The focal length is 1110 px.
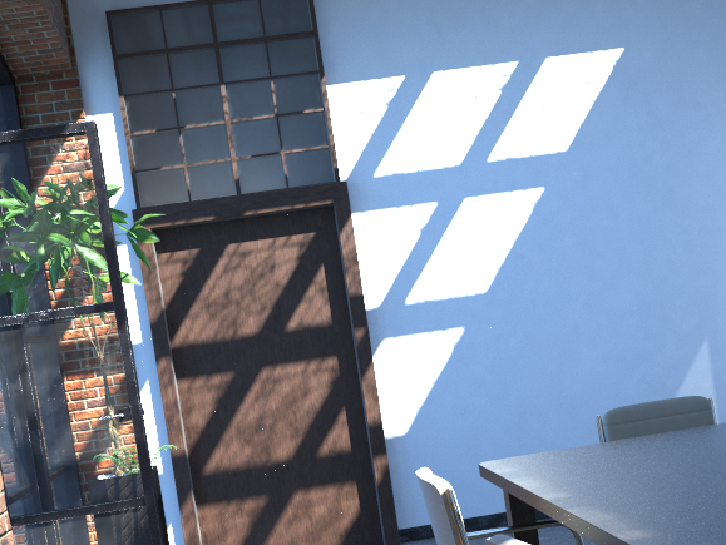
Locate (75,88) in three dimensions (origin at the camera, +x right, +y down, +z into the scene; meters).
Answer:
(-1.83, -1.17, 7.29)

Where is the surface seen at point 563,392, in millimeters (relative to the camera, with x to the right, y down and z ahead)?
(1363, 816, 7489)

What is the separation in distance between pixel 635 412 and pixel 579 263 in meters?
2.66

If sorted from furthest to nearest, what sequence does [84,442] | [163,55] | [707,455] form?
1. [163,55]
2. [84,442]
3. [707,455]

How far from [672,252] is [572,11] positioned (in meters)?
1.75

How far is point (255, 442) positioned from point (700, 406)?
328 centimetres

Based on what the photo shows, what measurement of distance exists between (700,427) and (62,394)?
107 inches

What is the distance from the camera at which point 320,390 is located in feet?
24.3

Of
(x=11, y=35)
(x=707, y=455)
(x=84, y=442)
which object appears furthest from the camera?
(x=11, y=35)

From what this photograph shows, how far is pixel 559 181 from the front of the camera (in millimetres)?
7588

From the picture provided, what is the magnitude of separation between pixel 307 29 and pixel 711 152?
2.85m

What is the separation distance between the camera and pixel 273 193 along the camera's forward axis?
7.32 metres

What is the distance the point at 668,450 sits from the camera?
165 inches

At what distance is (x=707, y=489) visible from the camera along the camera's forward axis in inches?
128

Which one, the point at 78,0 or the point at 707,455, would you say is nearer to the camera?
the point at 707,455

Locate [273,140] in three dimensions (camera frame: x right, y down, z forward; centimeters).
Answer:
(-58, -85, 739)

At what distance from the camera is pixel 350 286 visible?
24.0 ft

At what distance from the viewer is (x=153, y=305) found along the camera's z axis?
720 cm

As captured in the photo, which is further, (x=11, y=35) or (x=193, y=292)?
(x=193, y=292)

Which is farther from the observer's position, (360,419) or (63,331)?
(360,419)

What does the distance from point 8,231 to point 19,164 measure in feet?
0.92

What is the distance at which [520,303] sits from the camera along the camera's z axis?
7.50 meters

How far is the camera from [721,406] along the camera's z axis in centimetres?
758
